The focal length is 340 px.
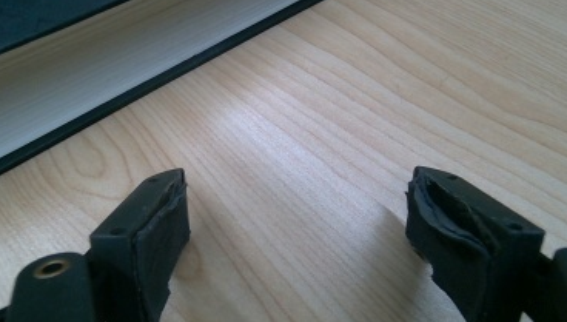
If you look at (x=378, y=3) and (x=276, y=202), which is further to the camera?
(x=378, y=3)

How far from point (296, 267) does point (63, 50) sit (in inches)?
3.88

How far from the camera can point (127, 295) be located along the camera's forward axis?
6.0 cm

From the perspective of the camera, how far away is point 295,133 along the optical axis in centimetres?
12.4

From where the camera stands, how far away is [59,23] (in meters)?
0.095

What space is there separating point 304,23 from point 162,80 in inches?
2.74

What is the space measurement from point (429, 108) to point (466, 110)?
0.014 meters

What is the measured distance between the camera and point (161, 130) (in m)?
0.123

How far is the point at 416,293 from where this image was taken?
0.097 metres

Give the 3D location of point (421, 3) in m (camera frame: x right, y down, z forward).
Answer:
(0.067, -0.076, 0.165)

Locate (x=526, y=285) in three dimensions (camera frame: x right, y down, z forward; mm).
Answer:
(44, 23, 62)

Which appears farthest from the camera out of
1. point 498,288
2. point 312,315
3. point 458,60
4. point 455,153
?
point 458,60

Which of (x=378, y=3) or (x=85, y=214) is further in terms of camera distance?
(x=378, y=3)

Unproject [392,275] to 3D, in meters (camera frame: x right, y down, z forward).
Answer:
(0.032, 0.034, 0.100)

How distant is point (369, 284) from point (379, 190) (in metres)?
0.031

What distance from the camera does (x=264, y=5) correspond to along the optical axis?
147 mm

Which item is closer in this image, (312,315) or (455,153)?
(312,315)

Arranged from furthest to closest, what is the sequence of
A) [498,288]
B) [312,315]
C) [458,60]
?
1. [458,60]
2. [312,315]
3. [498,288]

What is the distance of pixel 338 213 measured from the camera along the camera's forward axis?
109mm

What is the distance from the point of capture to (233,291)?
0.095 m

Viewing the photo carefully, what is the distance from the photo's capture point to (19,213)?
104 millimetres

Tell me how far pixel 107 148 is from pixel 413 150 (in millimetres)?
110

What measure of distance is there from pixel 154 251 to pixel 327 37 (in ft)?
0.397
